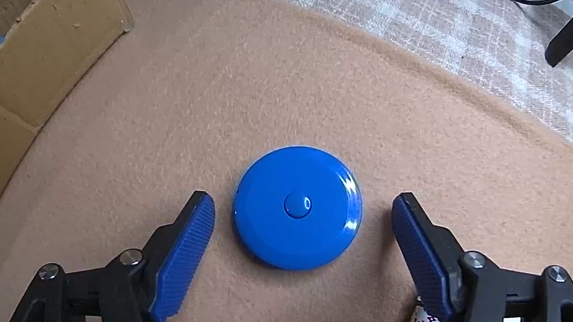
the round blue disc real width: 0.049 m
camera range to the cardboard box: 0.120 m
distance camera to the round blue disc: 0.114 m
